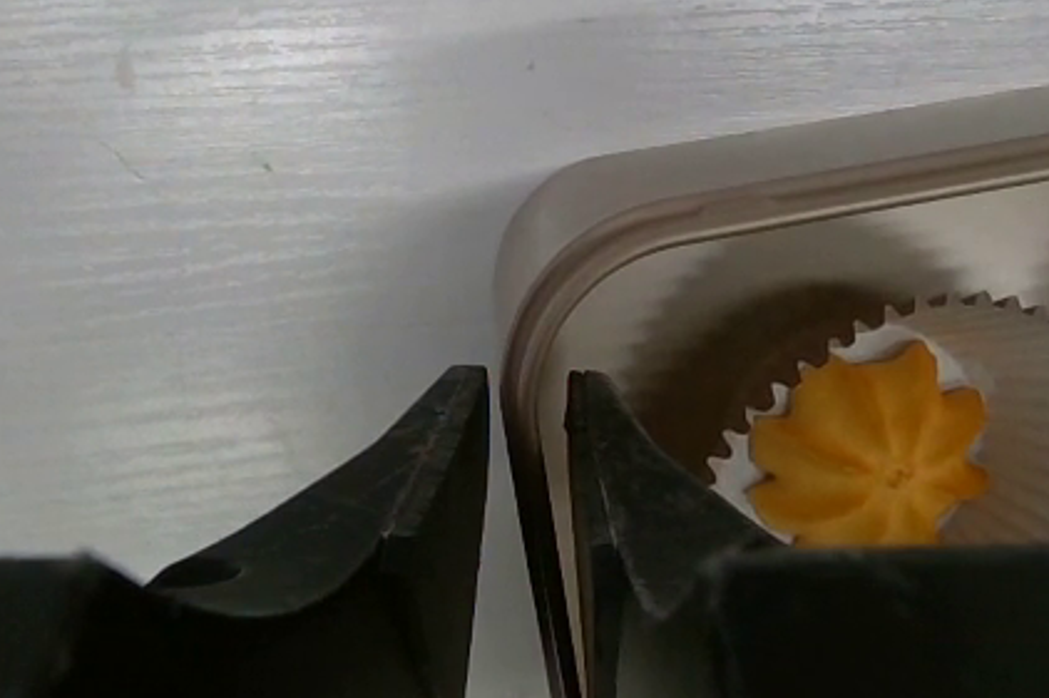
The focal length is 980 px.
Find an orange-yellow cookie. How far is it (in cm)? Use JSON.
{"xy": [863, 463], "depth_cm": 15.7}
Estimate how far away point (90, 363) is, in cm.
16.3
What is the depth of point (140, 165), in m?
0.156
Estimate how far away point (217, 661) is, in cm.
4.2
